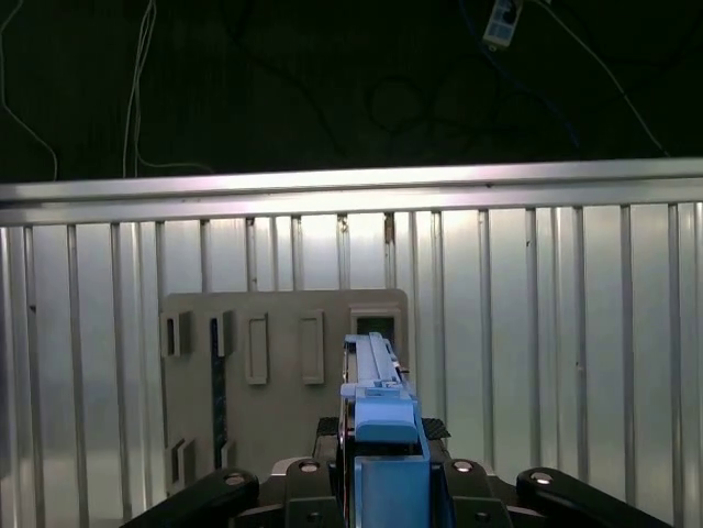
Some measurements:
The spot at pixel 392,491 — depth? Estimated at 12.1 centimetres.
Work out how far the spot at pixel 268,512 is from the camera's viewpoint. Estimated at 10.1 centimetres.
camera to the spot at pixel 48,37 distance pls Roughly 124.3 centimetres.
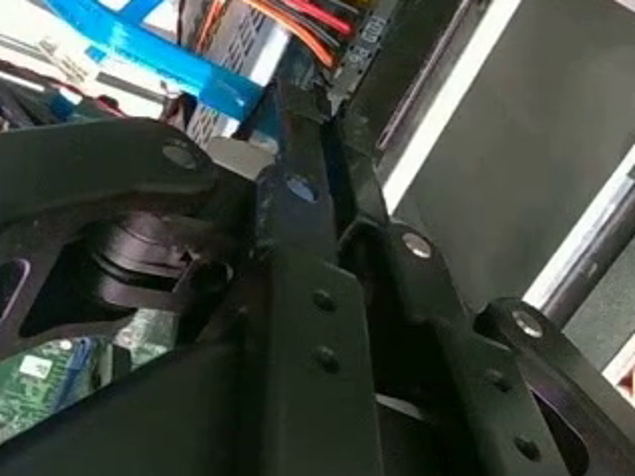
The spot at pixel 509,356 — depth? Estimated at 10.6 centimetres.
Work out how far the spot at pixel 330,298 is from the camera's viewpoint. Estimated at 9.7 centimetres.
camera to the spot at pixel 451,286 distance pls Roughly 12.4 centimetres.
